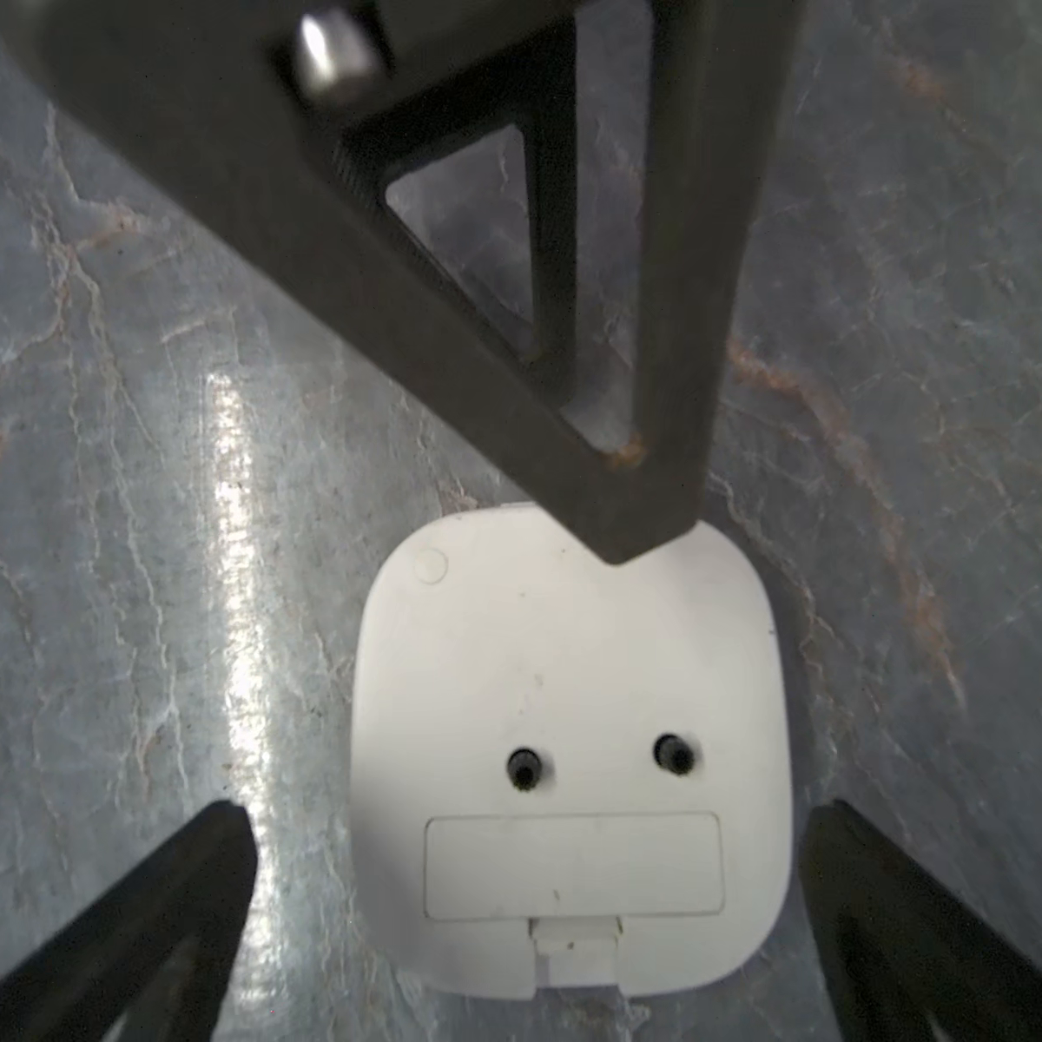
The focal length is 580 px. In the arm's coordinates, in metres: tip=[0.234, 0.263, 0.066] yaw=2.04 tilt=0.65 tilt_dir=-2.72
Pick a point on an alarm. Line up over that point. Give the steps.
Alarm: pixel (572, 722)
Going straight down, the gripper lands at: (522, 805)
Gap right in the picture ≈ 0.010 m
Gap up in the picture ≈ 0.014 m
Picture right, in the arm's axes = (cos(yaw), sin(yaw)) = (cos(2.04), sin(2.04)) = (-0.452, 0.892)
Picture up, in the arm's axes = (-sin(yaw), cos(yaw)) = (-0.892, -0.452)
Move = gap right × picture right + gap up × picture up = 0.010 × (-0.452, 0.892) + 0.014 × (-0.892, -0.452) = (-0.017, 0.003) m
Target = tip + move = (0.234, 0.263) + (-0.017, 0.003) = (0.217, 0.266) m
Length of the move = √((-0.017)² + 0.003²) = 0.017 m
Already lined up (within 0.02 m)? 0.017 < 0.02, so yes
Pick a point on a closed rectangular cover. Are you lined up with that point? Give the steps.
Closed rectangular cover: pixel (572, 867)
Going straight down, the gripper lands at: (522, 805)
Gap right in the picture ≈ 0.010 m
Gap up in the picture ≈ -0.011 m
Picture right, in the arm's axes = (cos(yaw), sin(yaw)) = (cos(2.04), sin(2.04)) = (-0.452, 0.892)
Picture up, in the arm's axes = (-sin(yaw), cos(yaw)) = (-0.892, -0.452)
Move = gap right × picture right + gap up × picture up = 0.010 × (-0.452, 0.892) + (-0.011) × (-0.892, -0.452) = (0.005, 0.014) m
Target = tip + move = (0.234, 0.263) + (0.005, 0.014) = (0.239, 0.277) m
Length of the move = √(0.005² + 0.014²) = 0.015 m
Lined up (within 0.02 m)? 0.015 < 0.02, so yes
